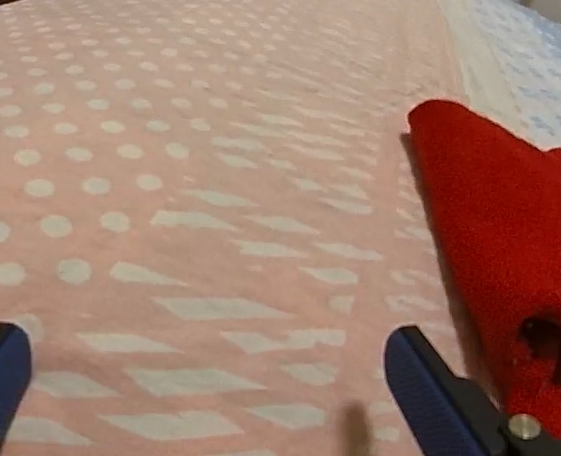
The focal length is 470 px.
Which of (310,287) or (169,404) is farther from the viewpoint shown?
(310,287)

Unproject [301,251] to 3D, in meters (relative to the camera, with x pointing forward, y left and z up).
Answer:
(0.170, -0.008, -0.009)

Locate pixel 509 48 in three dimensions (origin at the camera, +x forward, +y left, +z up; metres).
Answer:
(0.590, -0.346, 0.252)

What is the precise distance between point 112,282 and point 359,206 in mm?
111

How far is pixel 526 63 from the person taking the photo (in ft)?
1.84

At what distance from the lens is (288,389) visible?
0.422ft

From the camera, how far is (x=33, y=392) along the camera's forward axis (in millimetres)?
102

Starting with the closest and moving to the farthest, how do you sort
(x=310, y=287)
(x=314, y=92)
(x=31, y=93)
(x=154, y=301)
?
(x=154, y=301) → (x=310, y=287) → (x=31, y=93) → (x=314, y=92)

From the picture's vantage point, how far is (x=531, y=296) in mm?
155

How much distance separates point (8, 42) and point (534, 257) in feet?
0.99

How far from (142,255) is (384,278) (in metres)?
0.09

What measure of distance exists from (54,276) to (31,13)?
0.25 m

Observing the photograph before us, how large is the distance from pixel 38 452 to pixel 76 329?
3.8 cm

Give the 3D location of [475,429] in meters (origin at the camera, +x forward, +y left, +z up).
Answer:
(0.075, -0.037, -0.036)

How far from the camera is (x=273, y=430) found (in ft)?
0.39

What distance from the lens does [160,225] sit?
0.16 meters

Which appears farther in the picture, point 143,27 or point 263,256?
point 143,27

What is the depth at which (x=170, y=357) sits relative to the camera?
0.12m

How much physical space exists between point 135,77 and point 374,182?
13.3cm

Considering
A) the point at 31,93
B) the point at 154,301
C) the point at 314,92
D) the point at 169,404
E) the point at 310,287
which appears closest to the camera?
the point at 169,404

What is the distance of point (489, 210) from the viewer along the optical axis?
0.646 ft

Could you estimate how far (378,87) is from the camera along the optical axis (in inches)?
12.23

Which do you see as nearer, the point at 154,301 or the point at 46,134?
the point at 154,301
